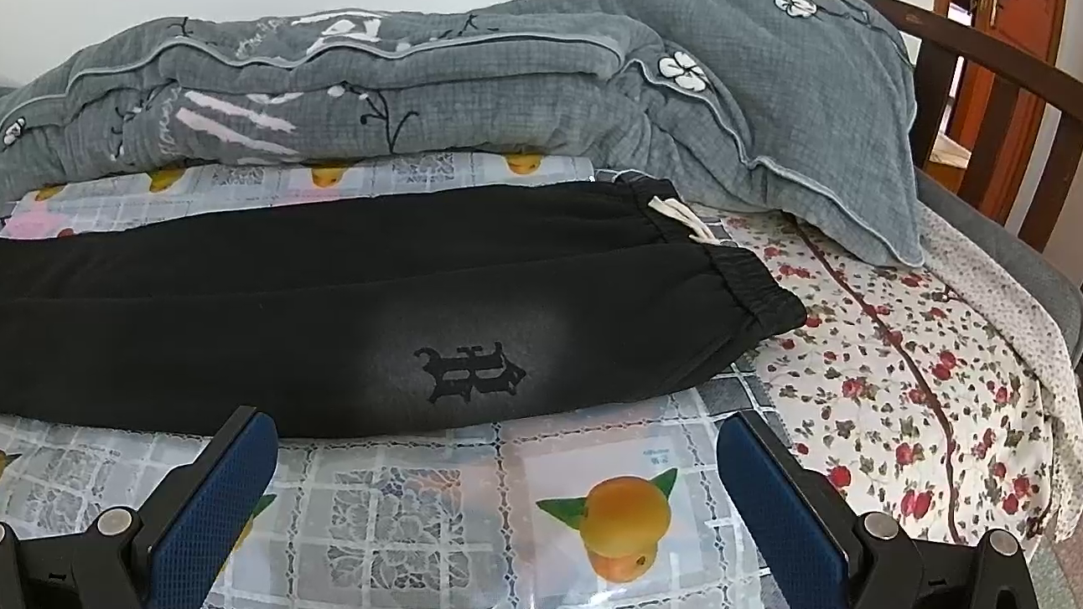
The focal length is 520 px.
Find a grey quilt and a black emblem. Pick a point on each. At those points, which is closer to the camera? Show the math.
Grey quilt: pixel (760, 92), depth ≈ 53.8 cm
Black emblem: pixel (467, 372), depth ≈ 33.9 cm
Compare the depths: 33.9 < 53.8
Answer: black emblem
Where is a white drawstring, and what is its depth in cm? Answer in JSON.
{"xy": [671, 209], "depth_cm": 49.9}
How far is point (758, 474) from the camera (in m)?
0.088
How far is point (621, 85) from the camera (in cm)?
60.8
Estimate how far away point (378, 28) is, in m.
0.620
